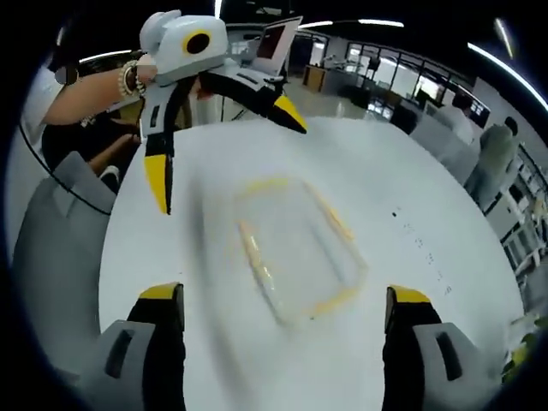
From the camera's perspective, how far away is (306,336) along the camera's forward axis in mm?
184

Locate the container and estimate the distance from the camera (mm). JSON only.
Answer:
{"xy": [298, 257], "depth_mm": 258}

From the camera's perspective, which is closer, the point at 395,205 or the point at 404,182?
the point at 395,205

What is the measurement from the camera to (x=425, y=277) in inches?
9.42

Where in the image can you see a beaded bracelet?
(128,80)

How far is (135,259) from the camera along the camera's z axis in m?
0.21

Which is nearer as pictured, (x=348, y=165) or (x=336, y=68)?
(x=348, y=165)

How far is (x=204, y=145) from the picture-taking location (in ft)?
1.43

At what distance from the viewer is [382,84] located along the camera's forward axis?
11.341 ft

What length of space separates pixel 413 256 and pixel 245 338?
31.7cm

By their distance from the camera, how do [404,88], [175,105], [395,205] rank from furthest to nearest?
[404,88] → [395,205] → [175,105]

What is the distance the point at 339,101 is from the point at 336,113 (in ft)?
3.89

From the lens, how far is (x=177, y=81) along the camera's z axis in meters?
0.12

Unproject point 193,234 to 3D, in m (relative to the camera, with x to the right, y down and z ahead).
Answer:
(-0.140, 0.040, 0.264)

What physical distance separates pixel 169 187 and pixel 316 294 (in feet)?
0.70

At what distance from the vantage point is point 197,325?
6.92 inches

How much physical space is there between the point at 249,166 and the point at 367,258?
0.30 metres

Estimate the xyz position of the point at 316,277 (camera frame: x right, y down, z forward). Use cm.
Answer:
(4.9, 9.6, 23.8)

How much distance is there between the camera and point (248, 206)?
311 millimetres
